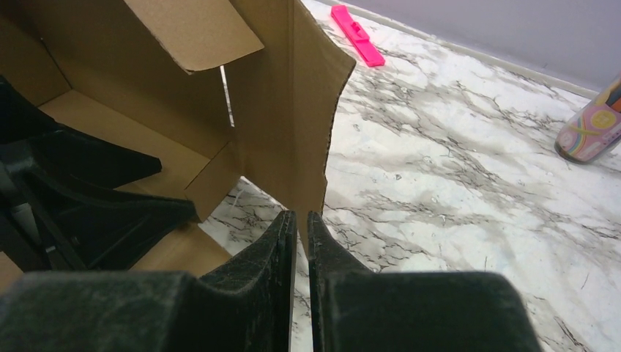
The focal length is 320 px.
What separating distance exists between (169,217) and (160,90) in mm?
126

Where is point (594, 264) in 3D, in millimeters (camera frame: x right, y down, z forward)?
(246, 75, 274)

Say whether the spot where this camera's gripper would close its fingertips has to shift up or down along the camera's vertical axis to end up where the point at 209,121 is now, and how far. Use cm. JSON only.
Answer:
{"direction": "up", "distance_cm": 6.7}

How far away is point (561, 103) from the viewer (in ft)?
1.371

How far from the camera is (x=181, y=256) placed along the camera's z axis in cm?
25.6

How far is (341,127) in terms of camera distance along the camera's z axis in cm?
36.3

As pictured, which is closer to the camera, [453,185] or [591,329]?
[591,329]

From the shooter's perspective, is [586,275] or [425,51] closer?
[586,275]

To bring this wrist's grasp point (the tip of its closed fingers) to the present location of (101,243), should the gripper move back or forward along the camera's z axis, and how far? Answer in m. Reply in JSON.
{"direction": "forward", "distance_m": 0.039}

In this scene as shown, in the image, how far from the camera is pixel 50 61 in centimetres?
33.1

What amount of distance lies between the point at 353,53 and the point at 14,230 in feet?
1.386

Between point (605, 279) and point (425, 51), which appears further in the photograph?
point (425, 51)

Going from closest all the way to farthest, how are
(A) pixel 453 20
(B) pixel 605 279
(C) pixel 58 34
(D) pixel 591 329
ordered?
(D) pixel 591 329, (B) pixel 605 279, (C) pixel 58 34, (A) pixel 453 20

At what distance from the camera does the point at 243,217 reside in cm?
28.3

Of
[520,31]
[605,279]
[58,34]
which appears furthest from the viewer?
[520,31]

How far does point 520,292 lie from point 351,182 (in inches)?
6.61

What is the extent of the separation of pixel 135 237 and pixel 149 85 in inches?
5.85

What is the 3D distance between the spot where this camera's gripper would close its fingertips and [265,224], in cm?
13.8

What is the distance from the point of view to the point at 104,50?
0.926ft

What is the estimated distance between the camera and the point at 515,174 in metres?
0.333

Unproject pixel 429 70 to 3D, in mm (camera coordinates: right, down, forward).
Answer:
(166, -151, 447)

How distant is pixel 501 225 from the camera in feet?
0.961

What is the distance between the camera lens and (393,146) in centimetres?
34.8

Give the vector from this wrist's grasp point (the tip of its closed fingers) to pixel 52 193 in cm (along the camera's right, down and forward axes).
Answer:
(-12.2, -1.1, 0.4)

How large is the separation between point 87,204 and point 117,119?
0.211m

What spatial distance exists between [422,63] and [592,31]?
21.4 centimetres

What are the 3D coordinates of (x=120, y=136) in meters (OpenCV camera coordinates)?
(-0.199, -0.043, 0.327)
